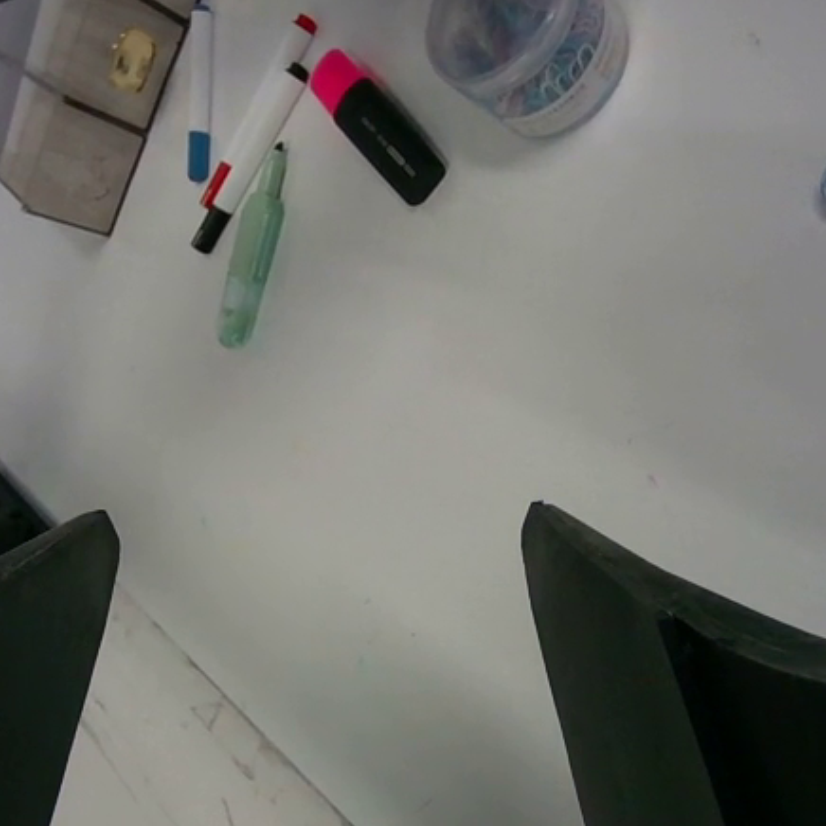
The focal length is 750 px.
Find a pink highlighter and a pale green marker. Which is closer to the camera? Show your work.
Pink highlighter: pixel (368, 116), depth ≈ 35.8 cm
Pale green marker: pixel (262, 211), depth ≈ 41.0 cm
Comparison: 35.8 < 41.0
Closer to the camera: pink highlighter
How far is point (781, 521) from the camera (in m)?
0.232
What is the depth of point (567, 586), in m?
0.120
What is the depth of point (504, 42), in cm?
26.7
